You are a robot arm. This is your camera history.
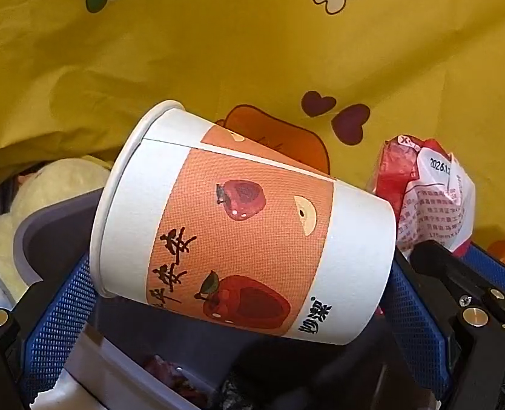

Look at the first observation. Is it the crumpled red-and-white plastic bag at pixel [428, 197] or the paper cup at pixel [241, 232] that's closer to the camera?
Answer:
Checking the crumpled red-and-white plastic bag at pixel [428, 197] against the paper cup at pixel [241, 232], the one with less depth is the paper cup.
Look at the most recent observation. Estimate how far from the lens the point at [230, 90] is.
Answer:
The estimated depth of the point at [230, 90] from the camera is 41.4 cm.
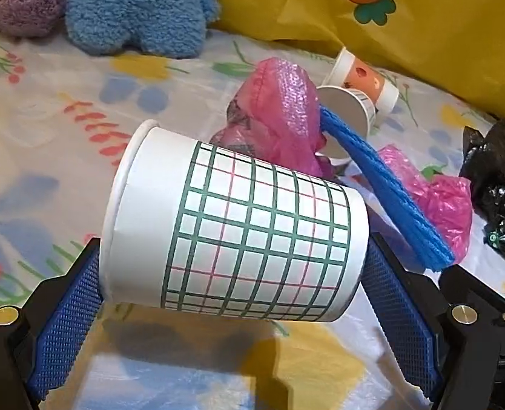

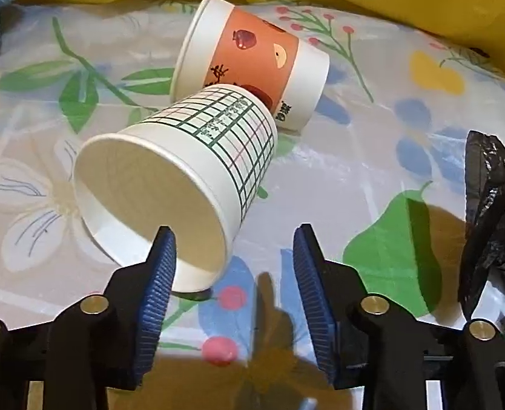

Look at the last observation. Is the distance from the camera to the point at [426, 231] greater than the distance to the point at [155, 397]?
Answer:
Yes.
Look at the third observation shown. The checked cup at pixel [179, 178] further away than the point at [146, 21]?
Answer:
No.
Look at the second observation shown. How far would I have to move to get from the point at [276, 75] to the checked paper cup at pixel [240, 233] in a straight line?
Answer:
A straight line from the point at [276, 75] to the checked paper cup at pixel [240, 233] would be 13.4 cm long.
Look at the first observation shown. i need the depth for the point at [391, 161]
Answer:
The point at [391, 161] lies at roughly 14.7 cm from the camera.
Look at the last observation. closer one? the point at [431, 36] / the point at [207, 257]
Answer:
Between the point at [207, 257] and the point at [431, 36], the nearer to the camera turns out to be the point at [207, 257].
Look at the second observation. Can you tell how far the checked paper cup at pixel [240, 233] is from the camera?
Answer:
The checked paper cup at pixel [240, 233] appears at a camera distance of 10.1 cm.
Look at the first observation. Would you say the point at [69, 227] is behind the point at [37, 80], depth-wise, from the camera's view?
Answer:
No.
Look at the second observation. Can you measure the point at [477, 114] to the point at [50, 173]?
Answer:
In the real scene, the point at [477, 114] and the point at [50, 173] are separated by 59.4 cm, point to point.
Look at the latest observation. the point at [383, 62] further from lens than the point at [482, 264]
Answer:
Yes.
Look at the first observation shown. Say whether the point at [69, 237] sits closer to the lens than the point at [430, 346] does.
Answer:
No.
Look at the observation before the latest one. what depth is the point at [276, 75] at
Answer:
The camera sees the point at [276, 75] at a depth of 20.5 cm.
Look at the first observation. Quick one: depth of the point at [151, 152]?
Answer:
From the lens, the point at [151, 152] is about 9.6 cm away.
